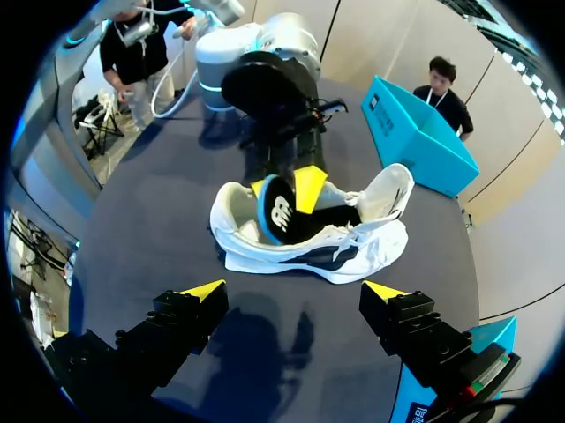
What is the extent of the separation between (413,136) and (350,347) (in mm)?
403

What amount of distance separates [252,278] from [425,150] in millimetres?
427

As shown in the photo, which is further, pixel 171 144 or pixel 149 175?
pixel 171 144

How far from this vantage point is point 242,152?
1.140 feet

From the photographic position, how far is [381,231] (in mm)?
232

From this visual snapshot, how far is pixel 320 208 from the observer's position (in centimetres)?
22.2

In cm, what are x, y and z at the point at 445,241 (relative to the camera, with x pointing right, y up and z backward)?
(37.3, -6.1, -34.7)

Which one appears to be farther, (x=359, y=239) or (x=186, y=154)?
(x=186, y=154)

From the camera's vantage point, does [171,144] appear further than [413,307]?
Yes

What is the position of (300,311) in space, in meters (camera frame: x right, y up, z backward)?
(0.008, -0.130, -0.231)

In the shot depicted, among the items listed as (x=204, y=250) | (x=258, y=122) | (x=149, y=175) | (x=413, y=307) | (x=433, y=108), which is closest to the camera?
(x=413, y=307)

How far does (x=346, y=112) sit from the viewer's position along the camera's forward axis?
0.522 meters

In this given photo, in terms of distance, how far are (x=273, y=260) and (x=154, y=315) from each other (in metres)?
0.152

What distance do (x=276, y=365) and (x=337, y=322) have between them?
4.14 inches

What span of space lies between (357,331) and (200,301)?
9.61 inches

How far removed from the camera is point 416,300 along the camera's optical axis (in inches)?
2.58

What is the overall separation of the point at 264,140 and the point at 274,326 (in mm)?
235

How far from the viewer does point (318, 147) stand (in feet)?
0.545

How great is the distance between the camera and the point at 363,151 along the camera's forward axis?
427mm

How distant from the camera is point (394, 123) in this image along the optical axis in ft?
1.199

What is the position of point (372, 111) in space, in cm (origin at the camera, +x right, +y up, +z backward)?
(24.6, 33.2, -48.1)

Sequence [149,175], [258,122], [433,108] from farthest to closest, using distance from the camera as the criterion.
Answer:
1. [433,108]
2. [149,175]
3. [258,122]

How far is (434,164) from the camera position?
34.6 cm
